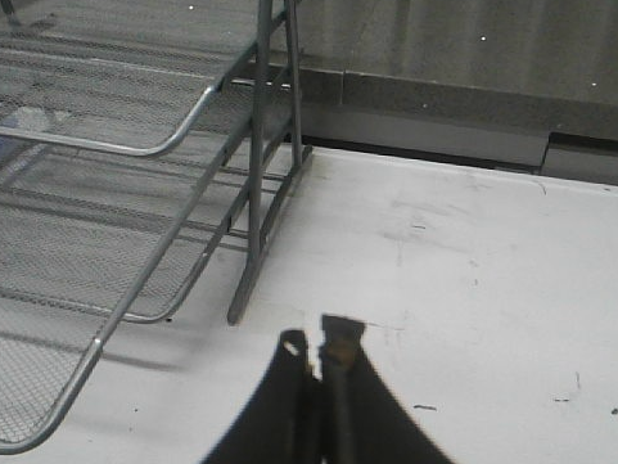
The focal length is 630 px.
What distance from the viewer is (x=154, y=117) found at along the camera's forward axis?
1.367 ft

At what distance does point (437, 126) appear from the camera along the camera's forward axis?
687 millimetres

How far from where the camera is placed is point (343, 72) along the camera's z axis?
666 mm

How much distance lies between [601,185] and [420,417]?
15.48 inches

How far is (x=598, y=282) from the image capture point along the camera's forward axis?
55.4 cm

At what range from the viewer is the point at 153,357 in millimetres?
458

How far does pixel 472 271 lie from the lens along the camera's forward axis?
0.555 meters

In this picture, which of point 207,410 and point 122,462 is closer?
point 122,462

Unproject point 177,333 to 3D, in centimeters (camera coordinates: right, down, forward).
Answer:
(-9.8, 7.6, 47.7)

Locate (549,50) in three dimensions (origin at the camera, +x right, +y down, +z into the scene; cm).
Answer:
(28.7, -21.6, 75.1)

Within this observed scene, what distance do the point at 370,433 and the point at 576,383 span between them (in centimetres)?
42.9

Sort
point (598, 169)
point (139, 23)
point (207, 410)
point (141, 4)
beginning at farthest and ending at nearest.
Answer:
point (598, 169)
point (141, 4)
point (139, 23)
point (207, 410)

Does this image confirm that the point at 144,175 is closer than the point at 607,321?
No

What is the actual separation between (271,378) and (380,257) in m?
0.477

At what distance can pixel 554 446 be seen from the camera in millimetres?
416

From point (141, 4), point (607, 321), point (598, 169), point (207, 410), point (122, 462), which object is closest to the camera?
point (122, 462)

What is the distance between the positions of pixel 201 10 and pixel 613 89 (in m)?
0.431

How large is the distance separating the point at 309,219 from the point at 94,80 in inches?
9.26

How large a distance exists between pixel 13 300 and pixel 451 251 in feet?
1.211

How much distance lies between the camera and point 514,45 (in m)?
0.763

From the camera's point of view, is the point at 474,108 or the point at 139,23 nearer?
the point at 139,23

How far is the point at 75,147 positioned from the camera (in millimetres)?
389

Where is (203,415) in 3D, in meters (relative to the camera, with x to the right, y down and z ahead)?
(-0.069, 0.119, 0.420)
